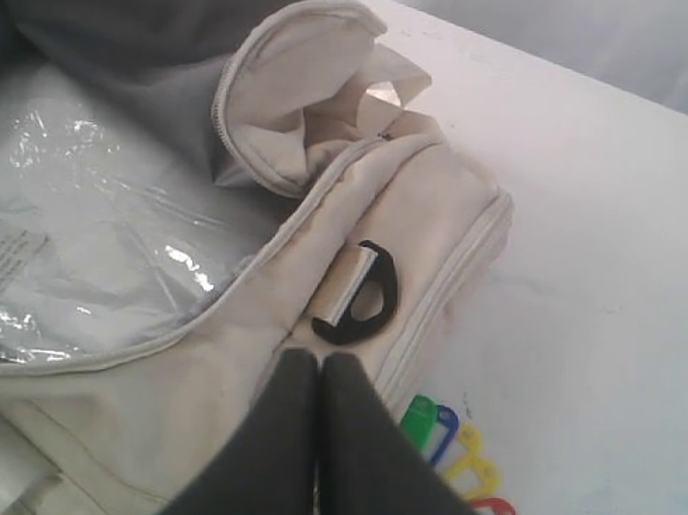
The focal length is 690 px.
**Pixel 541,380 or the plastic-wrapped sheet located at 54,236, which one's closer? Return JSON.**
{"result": "plastic-wrapped sheet located at 54,236"}

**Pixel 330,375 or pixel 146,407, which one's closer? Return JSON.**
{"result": "pixel 330,375"}

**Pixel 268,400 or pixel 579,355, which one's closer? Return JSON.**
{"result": "pixel 268,400"}

